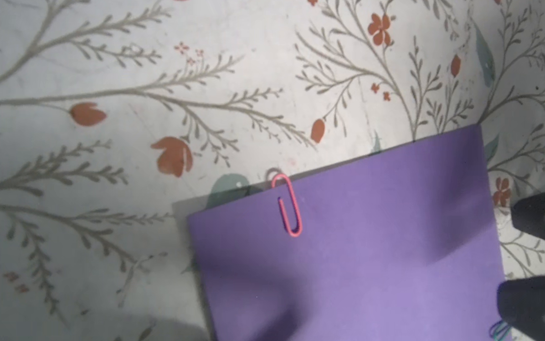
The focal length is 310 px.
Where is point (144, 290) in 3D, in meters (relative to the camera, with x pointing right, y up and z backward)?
(-0.038, -0.033, -0.089)

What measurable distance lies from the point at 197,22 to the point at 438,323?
0.506 ft

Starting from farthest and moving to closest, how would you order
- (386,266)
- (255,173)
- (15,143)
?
(386,266) > (255,173) > (15,143)

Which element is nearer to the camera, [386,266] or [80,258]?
[80,258]

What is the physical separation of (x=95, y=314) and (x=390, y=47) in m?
0.139

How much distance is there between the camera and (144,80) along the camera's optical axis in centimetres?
9.2

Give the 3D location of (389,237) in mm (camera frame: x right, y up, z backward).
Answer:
(50, -27, -127)

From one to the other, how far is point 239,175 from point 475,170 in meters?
0.122

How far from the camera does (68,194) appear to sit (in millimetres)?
83

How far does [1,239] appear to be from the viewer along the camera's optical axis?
0.252 feet

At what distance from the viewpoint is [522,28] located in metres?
0.171

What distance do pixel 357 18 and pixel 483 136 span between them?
0.293ft

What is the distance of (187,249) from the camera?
9.5 cm

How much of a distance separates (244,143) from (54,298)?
2.63 inches

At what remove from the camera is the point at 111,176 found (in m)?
0.087

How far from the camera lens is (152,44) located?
93 mm

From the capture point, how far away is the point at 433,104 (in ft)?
0.463

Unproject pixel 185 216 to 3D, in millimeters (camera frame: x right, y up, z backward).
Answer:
(-27, -14, -95)

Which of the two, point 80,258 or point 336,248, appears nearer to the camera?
point 80,258

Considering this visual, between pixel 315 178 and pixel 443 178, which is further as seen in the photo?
pixel 443 178

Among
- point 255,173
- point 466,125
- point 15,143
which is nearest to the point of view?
point 15,143

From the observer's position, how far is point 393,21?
132 mm

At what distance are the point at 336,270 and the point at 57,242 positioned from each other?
90 mm
